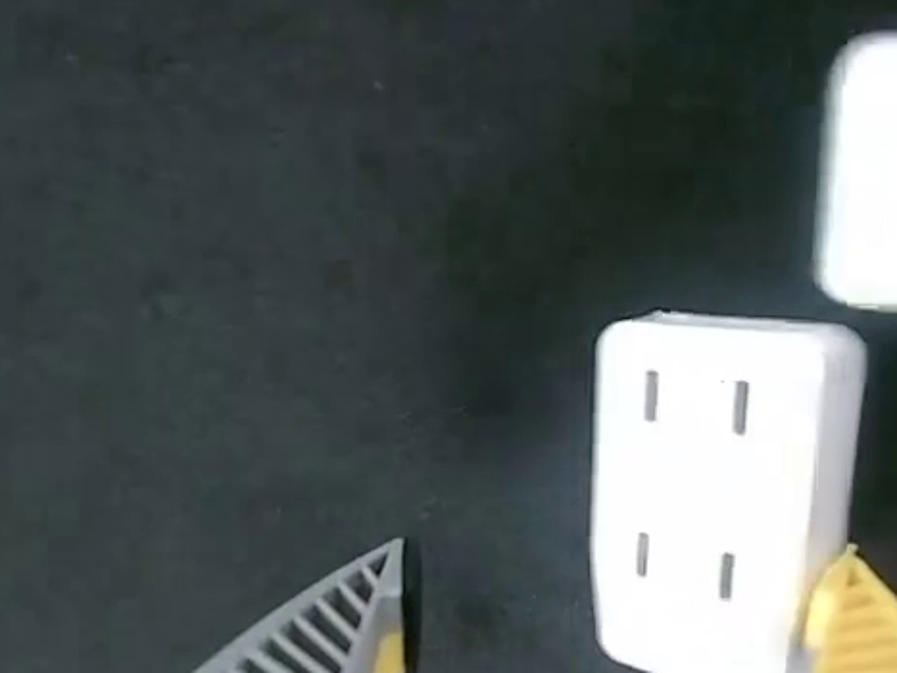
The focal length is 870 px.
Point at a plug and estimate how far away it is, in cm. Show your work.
Pixel: (723, 416)
Edges: (592, 511), (845, 529)
Apparent span = √((845 − 592)² + (529 − 511)²) = 254 px
Actual span ≈ 3.3 cm
Distance = focal length × actual span ÷ apparent span = 870 × 3.3 ÷ 254 = 11.3 cm
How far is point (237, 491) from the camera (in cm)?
14.7
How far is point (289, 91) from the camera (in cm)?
13.1
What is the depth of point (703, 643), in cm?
11.5
